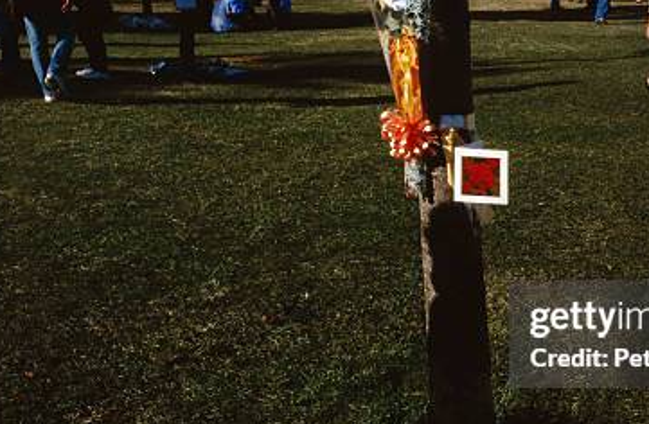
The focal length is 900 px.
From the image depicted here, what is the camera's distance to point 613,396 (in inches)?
150

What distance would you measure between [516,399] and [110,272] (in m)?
2.56

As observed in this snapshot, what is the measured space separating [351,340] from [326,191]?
2610mm

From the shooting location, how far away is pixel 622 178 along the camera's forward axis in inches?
274

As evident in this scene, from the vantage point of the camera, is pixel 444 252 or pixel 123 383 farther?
pixel 123 383

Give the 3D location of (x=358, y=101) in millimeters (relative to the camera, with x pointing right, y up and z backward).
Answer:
(404, 1294, -10559)

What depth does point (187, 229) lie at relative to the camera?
6037mm

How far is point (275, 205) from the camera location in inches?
256

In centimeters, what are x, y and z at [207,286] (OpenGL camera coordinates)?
(-64, -41, -507)

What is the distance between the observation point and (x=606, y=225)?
5814 millimetres

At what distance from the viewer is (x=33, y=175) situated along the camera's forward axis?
744 centimetres

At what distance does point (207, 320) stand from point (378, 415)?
1278 millimetres

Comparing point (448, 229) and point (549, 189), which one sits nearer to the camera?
point (448, 229)

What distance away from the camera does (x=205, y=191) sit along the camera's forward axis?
6893mm

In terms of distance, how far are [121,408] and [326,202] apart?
9.83 feet

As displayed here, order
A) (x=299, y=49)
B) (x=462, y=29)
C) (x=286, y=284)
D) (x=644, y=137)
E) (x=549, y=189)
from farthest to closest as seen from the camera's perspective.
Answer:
(x=299, y=49)
(x=644, y=137)
(x=549, y=189)
(x=286, y=284)
(x=462, y=29)

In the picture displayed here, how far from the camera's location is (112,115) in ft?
32.0

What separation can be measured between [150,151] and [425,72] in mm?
5710

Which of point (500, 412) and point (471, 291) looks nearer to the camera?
point (471, 291)

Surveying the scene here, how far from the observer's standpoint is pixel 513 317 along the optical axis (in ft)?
15.1

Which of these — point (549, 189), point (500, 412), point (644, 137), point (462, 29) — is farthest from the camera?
point (644, 137)

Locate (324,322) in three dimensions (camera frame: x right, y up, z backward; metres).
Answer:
(0.00, -0.56, -4.57)

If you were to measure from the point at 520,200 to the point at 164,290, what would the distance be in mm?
2767
